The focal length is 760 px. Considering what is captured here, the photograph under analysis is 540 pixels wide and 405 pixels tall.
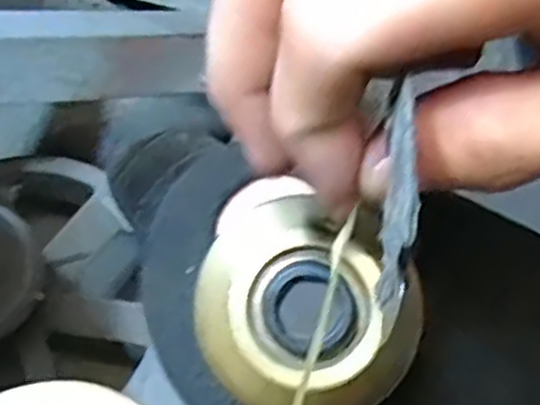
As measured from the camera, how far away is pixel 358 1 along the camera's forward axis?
0.13 m

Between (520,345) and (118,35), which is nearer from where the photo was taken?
(520,345)

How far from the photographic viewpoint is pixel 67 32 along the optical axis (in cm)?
64.1

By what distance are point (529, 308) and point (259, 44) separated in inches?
5.93

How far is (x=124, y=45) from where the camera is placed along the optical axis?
2.155ft

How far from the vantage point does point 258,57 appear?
15.1cm

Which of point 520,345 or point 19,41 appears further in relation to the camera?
point 19,41

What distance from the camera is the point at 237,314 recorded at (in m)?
0.20

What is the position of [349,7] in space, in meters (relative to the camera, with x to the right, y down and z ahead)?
(0.014, -0.034, 0.133)

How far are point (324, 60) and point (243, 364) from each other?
0.328ft

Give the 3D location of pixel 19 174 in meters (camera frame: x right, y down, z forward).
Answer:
(-0.270, -0.030, 0.812)

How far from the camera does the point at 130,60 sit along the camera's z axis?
26.33 inches

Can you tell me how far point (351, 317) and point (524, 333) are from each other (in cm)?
7.3

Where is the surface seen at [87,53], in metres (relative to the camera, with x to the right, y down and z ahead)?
(-0.156, -0.128, 0.645)

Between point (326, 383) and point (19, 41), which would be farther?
point (19, 41)

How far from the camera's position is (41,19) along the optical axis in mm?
662

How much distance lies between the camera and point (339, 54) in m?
0.13

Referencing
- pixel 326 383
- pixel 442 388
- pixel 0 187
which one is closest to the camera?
pixel 326 383

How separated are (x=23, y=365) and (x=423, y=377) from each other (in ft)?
2.03

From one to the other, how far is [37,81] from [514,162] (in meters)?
0.56

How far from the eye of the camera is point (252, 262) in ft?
0.67

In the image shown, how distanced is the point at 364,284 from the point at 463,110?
72 millimetres

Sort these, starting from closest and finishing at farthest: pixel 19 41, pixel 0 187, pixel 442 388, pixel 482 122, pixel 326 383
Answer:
pixel 482 122 < pixel 326 383 < pixel 442 388 < pixel 19 41 < pixel 0 187
